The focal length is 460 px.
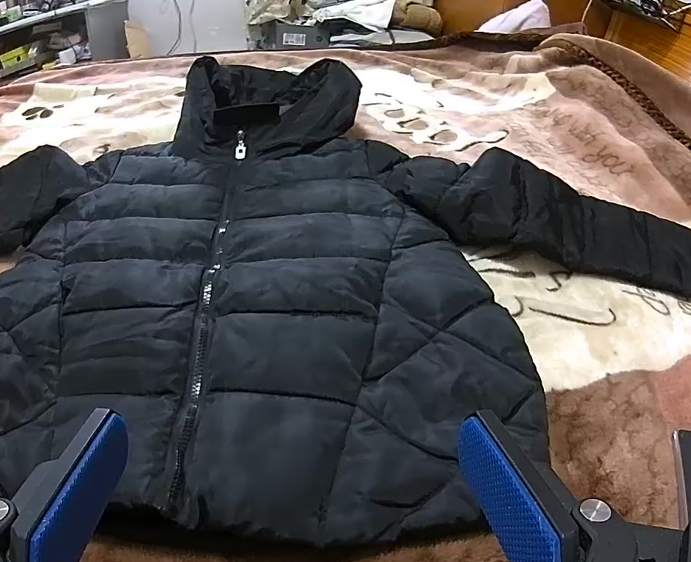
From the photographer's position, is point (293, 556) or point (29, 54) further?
point (29, 54)

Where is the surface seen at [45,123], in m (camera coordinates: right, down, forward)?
(-0.645, -0.357, 0.795)

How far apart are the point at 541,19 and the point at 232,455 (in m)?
1.42

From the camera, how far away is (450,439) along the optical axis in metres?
0.28

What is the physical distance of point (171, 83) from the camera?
0.98 metres

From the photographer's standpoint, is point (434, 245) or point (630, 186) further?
point (630, 186)

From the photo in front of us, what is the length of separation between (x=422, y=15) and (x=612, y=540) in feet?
6.52

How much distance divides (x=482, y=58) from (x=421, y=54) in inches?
7.28

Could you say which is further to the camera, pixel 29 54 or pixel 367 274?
pixel 29 54

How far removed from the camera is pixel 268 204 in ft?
1.62

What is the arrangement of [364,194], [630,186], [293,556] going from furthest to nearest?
[630,186]
[364,194]
[293,556]

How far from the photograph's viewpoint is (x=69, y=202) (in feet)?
1.54

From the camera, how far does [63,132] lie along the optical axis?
73.3cm

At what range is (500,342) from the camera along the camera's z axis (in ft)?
1.11

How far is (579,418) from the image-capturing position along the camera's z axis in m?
0.32

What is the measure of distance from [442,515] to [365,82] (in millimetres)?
934

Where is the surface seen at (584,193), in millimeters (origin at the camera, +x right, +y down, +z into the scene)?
(345, -125, 578)

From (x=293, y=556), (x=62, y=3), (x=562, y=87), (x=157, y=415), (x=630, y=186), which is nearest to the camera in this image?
(x=293, y=556)

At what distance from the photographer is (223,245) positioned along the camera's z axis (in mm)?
435

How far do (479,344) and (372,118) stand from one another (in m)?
0.56

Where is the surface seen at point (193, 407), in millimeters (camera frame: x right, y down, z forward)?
(-102, 86, 290)

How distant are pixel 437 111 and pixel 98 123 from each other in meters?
0.67

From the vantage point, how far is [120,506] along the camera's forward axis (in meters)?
0.21
